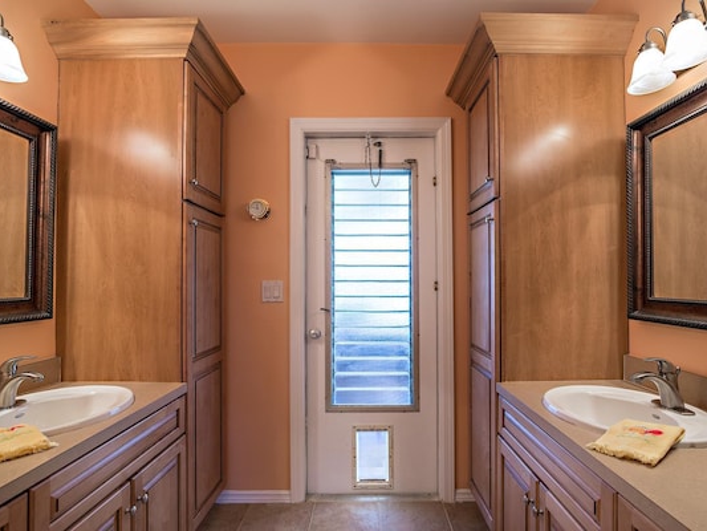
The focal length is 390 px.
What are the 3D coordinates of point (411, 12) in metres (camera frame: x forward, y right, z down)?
(1.97, 0.30, -1.28)

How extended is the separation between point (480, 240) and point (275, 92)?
1429mm

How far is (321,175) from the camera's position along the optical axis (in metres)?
2.30

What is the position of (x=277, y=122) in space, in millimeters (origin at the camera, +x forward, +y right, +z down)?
(2259, -428, -816)

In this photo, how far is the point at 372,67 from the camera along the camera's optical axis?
224cm

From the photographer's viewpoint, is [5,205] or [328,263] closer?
[5,205]

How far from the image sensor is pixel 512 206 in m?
1.64

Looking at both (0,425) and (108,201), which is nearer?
(0,425)

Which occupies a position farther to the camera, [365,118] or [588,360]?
[365,118]

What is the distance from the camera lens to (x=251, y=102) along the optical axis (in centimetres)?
227

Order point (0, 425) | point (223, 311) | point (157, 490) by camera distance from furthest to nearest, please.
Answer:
point (223, 311)
point (157, 490)
point (0, 425)

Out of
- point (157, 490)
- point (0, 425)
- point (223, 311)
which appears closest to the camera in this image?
point (0, 425)

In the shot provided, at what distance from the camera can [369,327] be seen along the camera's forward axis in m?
2.28

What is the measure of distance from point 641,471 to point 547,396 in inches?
19.7

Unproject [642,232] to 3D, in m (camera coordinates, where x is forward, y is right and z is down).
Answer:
(1.53, 1.17, -0.13)

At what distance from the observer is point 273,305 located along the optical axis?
223cm

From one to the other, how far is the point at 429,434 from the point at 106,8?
2.81 metres

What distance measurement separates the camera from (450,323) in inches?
85.5

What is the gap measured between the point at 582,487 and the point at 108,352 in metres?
1.84

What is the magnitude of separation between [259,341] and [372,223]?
93 cm

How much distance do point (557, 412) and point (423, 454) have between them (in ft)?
4.08

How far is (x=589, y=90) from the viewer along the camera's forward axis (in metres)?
1.66

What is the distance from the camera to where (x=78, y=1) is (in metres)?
1.92
